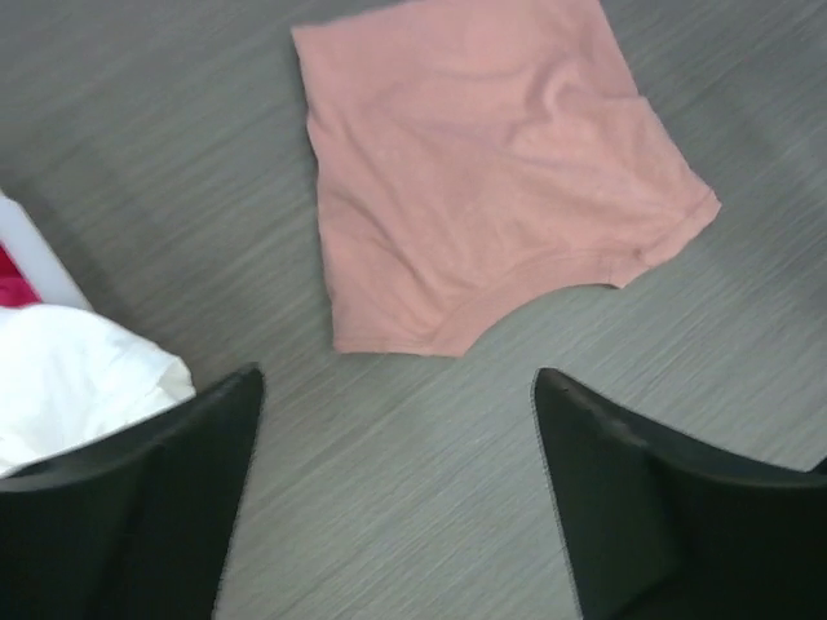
If you faced the camera, which of your ears, right or left, would be farther from the red cloth at x=16, y=291?
Answer: Left
On which side should I place a label so it sits over the white basket at x=44, y=271, right or left?
Answer: Left
To look directly at the red cloth at x=16, y=291, should a person sharing the camera's viewpoint turn left or right?
Answer: Left
